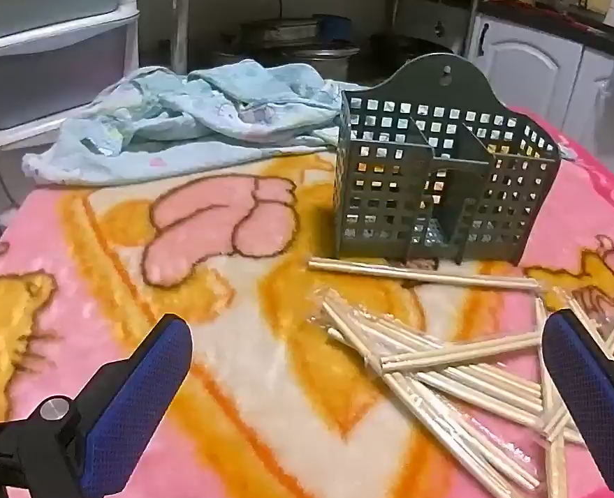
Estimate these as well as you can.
Say which is nearer to the lens: the pink blanket near (250, 457) or the spot at pixel (100, 102).
Answer: The pink blanket near (250, 457).
distance camera the light blue cloth near (193, 123)
Answer: 48.5 cm.
depth from camera for the spot at pixel (418, 88)
Answer: 33.7 cm.
Distance of the spot at pixel (536, 237) from the lens?
Answer: 39.6 cm.
Roughly how far is the light blue cloth near (193, 123) from the spot at pixel (536, 237) in the actual scene?
Answer: 40.4 cm.
Depth comparison between the spot at pixel (368, 77) and the spot at pixel (289, 208): which is farther?
Answer: The spot at pixel (368, 77).
